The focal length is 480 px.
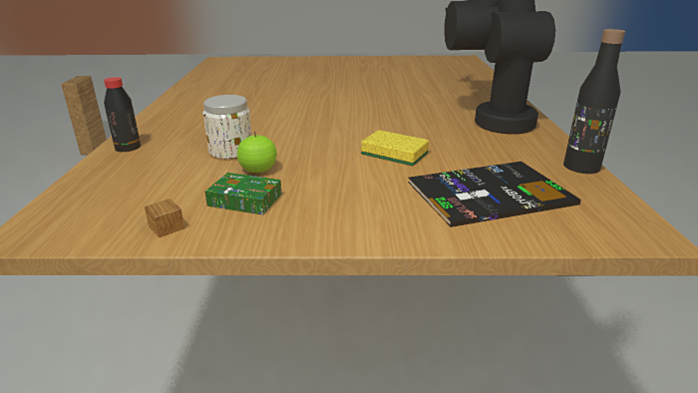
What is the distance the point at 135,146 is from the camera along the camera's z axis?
36.03 inches

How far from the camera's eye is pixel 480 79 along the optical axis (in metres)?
1.380

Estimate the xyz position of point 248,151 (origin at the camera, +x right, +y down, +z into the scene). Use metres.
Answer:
(-0.167, -0.076, 0.787)

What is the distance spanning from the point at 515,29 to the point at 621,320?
106.3cm

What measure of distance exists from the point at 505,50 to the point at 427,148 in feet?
0.817

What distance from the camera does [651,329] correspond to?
1.470 m

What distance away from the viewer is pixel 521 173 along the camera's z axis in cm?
80.3

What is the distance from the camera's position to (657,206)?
6.992ft

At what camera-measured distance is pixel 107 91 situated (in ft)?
2.834

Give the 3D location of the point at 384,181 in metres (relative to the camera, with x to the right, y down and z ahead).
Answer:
(0.059, -0.026, 0.798)

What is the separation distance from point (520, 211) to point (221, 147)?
517mm

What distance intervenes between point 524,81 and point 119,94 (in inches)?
30.90

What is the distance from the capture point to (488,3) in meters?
0.954

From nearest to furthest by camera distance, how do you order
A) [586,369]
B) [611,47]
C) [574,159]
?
[611,47] < [574,159] < [586,369]

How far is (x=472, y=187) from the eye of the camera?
758 mm

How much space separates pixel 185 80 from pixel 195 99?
0.686 ft

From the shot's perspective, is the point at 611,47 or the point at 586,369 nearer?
the point at 611,47

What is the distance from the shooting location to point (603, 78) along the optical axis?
0.753m

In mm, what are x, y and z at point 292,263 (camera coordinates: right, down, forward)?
(-72, 86, 611)

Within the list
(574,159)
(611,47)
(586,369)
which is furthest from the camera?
(586,369)

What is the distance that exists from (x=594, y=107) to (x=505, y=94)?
23.1cm
